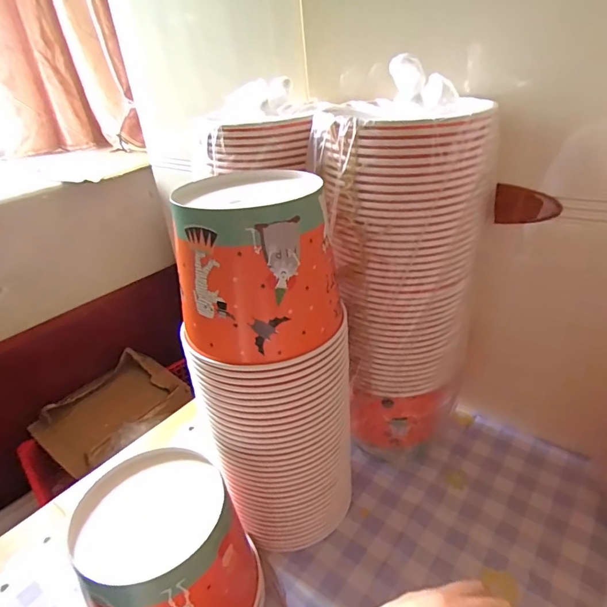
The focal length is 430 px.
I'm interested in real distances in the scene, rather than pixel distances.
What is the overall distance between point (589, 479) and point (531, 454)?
0.07m

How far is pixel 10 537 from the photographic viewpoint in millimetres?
520

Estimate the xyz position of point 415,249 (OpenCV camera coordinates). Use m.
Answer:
(0.106, -0.052, 0.405)

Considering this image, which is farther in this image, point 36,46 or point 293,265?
point 36,46

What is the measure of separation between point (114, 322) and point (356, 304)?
80.2 cm

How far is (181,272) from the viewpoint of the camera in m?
0.38

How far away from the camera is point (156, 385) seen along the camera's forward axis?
1.09 meters

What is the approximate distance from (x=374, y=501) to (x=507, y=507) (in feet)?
0.52

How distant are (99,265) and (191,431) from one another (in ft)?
2.44

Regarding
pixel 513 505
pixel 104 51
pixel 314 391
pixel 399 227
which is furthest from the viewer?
pixel 104 51

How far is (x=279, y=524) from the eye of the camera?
0.48 m

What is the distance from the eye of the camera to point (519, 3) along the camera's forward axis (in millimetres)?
817

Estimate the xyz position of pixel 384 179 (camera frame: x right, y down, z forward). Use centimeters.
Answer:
(7.5, -11.5, 39.6)

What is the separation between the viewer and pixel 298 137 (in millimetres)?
442

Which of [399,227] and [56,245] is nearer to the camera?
[399,227]

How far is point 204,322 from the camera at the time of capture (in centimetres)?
36.5

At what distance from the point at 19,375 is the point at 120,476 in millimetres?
750

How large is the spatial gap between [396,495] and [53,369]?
34.94 inches

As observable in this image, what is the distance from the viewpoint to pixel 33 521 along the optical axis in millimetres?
534

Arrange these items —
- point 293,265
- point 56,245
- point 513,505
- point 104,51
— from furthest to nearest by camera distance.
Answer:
point 104,51 → point 56,245 → point 513,505 → point 293,265

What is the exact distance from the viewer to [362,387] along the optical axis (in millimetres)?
512

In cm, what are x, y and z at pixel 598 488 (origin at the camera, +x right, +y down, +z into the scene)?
(36.2, 22.7, 52.4)

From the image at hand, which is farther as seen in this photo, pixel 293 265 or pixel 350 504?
pixel 350 504
